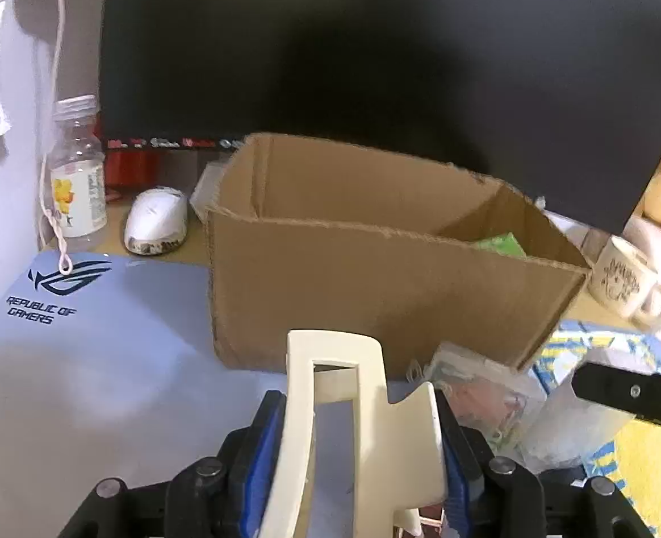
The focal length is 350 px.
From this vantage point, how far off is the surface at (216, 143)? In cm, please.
27.8 centimetres
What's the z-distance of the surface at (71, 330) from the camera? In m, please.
0.202 metres
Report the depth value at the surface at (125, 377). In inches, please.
7.2 inches
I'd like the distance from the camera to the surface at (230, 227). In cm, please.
14.8 centimetres
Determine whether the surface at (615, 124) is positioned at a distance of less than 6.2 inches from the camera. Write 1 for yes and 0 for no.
0
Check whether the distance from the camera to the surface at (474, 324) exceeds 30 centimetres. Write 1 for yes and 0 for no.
0
